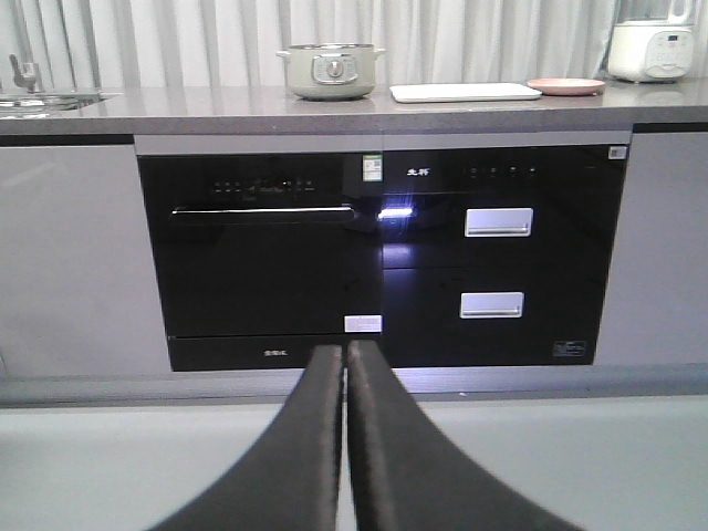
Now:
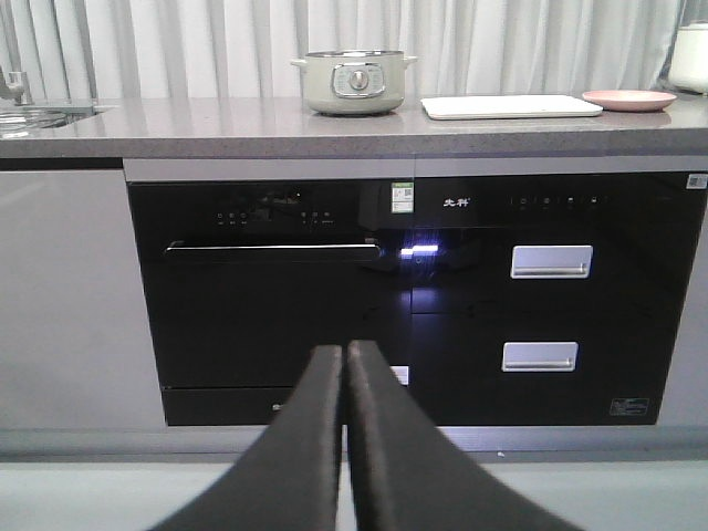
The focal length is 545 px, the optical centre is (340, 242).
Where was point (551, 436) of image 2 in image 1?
[504, 376]
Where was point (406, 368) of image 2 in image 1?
[379, 317]
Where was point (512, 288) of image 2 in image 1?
[467, 245]
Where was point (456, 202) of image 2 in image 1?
[418, 172]
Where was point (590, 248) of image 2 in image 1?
[530, 210]
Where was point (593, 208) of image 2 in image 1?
[532, 176]
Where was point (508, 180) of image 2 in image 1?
[461, 153]
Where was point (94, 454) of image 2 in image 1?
[106, 399]
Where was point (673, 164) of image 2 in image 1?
[595, 138]
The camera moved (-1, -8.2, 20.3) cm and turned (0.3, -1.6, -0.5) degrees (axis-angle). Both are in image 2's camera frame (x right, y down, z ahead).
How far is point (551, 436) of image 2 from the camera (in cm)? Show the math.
Same point in image 1: (504, 376)
Lens distortion: small
Corrected for the turn = (504, 376) rotated by (-0.3, 1.6, 0.5) degrees = (520, 382)
Disparity in y = 382 - 436 = -54 px
Pixels from centre = 382 - 242 = 140 px
Depth = (focal length * move down - pixels from centre * move ahead) / disparity = (545 * (-8.2) - 140 * 20.3) / (-54) = (-4469 - 2842) / (-54) = -7311 / (-54) = 135.4 cm
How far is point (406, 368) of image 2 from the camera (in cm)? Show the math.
Same point in image 1: (379, 317)
Lens distortion: small
Corrected for the turn = (379, 317) rotated by (-0.3, 1.6, 0.5) degrees = (394, 320)
Disparity in y = 320 - 368 = -48 px
Pixels from centre = 320 - 242 = 78 px
Depth = (focal length * move down - pixels from centre * move ahead) / disparity = (545 * (-8.2) - 78 * 20.3) / (-48) = (-4469 - 1583.4) / (-48) = -6052.4 / (-48) = 126.1 cm
